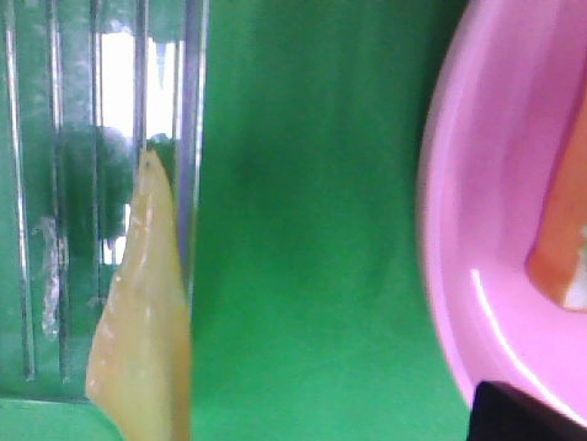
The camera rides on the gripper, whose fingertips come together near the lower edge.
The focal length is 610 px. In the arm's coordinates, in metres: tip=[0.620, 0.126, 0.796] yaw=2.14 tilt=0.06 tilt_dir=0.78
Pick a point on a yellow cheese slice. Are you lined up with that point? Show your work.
Yellow cheese slice: at (150, 368)
Going straight down, the gripper lands at: (218, 288)
Gap right in the picture ≈ -0.017 m
Gap up in the picture ≈ -0.008 m
Picture right, in the arm's axes = (cos(yaw), sin(yaw)) = (cos(2.14), sin(2.14)) = (-0.539, 0.842)
Picture up, in the arm's axes = (-sin(yaw), cos(yaw)) = (-0.842, -0.539)
Move = gap right · picture right + gap up · picture up = -0.017 · (-0.539, 0.842) + (-0.008) · (-0.842, -0.539) = (0.016, -0.010) m
Target = tip + move = (0.620, 0.126) + (0.016, -0.010) = (0.636, 0.116) m
Distance to move = √(0.016² + (-0.010)²) = 0.019 m
Lined up (within 0.02 m)? 0.019 < 0.02, so yes
